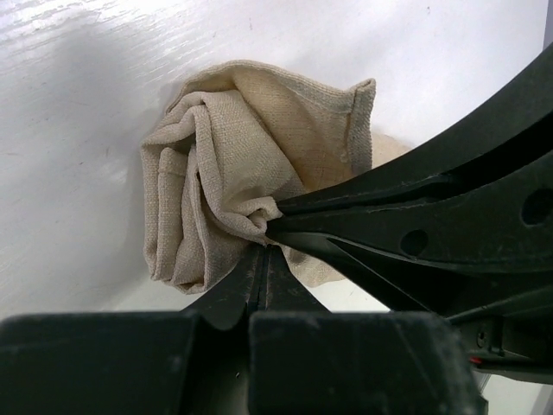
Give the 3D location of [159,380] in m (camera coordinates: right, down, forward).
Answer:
(-0.011, 0.015, 0.031)

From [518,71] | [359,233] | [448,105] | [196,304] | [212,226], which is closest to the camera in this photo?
[196,304]

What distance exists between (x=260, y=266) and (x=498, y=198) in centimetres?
7.0

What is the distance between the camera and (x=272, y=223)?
14.3 centimetres

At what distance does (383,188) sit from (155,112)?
0.313 ft

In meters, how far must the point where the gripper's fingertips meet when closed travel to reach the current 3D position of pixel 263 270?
0.042

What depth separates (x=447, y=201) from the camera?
82 mm

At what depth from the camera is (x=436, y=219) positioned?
3.30 inches

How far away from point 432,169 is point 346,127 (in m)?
0.045

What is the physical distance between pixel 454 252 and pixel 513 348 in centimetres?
3.6

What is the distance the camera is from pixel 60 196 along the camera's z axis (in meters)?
0.123

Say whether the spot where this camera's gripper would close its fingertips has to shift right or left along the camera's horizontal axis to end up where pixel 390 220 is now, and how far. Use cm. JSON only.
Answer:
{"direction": "right", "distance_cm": 3.8}

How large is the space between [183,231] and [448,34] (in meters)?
0.279

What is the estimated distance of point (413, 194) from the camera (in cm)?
9.6

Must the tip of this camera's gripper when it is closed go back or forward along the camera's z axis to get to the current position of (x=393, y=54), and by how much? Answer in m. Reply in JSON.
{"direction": "forward", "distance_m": 0.087}

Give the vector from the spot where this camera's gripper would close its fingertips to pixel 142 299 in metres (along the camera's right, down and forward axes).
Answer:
(-0.058, 0.024, 0.006)

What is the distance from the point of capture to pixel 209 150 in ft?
0.402

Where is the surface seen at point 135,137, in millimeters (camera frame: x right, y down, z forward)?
(-58, -30, 135)

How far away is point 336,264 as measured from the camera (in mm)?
138

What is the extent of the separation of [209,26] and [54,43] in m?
0.061

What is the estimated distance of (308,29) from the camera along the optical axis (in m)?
0.180

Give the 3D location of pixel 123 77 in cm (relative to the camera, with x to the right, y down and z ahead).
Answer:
(-5.9, -5.1, 12.7)

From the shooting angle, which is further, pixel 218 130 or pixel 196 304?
pixel 218 130

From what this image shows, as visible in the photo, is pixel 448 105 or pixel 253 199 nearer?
pixel 253 199

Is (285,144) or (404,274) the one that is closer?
(404,274)

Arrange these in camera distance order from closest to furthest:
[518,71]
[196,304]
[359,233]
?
[196,304], [359,233], [518,71]

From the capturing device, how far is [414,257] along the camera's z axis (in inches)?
3.49
